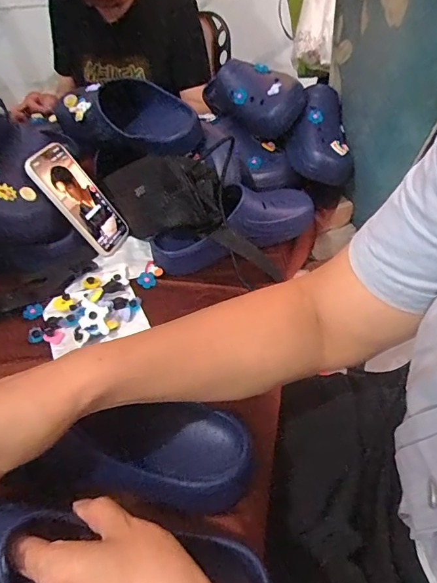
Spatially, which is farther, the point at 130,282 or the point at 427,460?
the point at 130,282

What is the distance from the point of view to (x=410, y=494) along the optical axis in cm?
25.2

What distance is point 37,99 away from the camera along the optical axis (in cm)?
100.2

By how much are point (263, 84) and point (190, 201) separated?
29.6 cm

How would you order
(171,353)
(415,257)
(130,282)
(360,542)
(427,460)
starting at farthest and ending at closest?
(130,282) → (360,542) → (171,353) → (415,257) → (427,460)

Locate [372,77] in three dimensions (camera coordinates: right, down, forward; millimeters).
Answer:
(248, -342, 685)

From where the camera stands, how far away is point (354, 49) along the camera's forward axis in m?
0.749

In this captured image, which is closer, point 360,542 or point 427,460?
point 427,460

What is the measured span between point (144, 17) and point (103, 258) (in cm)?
83.9

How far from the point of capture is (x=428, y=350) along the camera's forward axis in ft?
0.849

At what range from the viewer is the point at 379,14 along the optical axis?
0.662 m

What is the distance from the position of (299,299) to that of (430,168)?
144mm

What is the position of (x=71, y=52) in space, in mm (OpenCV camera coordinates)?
(-397, -645, 1188)

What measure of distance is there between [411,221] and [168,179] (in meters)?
0.403

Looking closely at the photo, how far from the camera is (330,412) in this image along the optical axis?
47.1 cm

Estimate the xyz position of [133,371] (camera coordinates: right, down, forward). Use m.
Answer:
(-0.060, 0.057, 0.298)

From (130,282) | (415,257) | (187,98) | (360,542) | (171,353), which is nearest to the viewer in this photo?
(415,257)

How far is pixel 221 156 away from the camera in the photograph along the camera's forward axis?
0.705 metres

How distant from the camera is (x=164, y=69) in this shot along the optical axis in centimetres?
139.8

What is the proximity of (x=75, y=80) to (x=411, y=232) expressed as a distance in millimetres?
1340

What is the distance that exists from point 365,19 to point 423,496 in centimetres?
74.3

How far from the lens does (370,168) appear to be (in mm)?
713

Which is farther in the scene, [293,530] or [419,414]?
[293,530]
